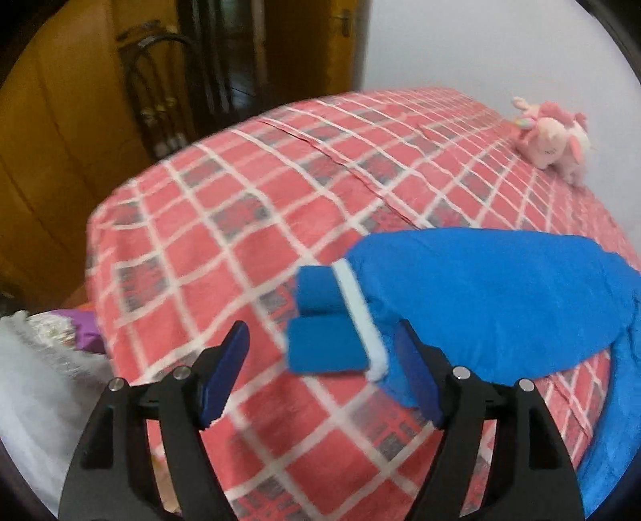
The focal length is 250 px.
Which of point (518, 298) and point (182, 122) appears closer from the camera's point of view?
point (518, 298)

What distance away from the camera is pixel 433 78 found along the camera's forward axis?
88.9cm

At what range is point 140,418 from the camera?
0.177 ft

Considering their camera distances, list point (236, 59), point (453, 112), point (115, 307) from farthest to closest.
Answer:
1. point (236, 59)
2. point (453, 112)
3. point (115, 307)

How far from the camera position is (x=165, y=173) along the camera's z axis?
0.247 meters

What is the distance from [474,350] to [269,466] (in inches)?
5.65

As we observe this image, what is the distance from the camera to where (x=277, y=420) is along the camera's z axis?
12.0 centimetres

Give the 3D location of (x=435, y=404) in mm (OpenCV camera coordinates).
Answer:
(36, 45, 63)

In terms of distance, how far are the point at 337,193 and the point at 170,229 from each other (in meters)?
0.163

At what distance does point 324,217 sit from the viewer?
209 millimetres

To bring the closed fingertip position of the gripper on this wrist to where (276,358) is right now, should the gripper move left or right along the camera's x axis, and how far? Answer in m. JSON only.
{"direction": "left", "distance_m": 0.028}

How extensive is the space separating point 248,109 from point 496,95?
2089 mm

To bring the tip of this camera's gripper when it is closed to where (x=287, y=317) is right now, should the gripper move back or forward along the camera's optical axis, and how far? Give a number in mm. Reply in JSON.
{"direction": "forward", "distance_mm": 26}

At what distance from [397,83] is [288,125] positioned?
1.217m

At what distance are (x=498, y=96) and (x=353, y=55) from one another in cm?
92.3

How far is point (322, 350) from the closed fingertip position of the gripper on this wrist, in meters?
0.016

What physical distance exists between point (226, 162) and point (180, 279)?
157mm

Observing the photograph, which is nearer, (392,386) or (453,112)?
(392,386)

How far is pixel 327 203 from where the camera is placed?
0.719 ft

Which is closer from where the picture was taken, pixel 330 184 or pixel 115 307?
pixel 115 307

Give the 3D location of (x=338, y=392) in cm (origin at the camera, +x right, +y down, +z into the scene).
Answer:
(1.0, 7.7, 13.1)

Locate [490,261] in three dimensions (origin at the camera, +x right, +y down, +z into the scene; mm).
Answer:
(137, -2, 166)

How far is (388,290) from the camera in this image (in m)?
0.149

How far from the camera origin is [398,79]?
1048 millimetres

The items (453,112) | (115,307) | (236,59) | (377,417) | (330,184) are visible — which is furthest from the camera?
(236,59)

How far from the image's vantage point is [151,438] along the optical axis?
102 mm

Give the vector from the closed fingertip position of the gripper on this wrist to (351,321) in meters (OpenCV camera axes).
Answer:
(0.018, 0.000, 0.013)
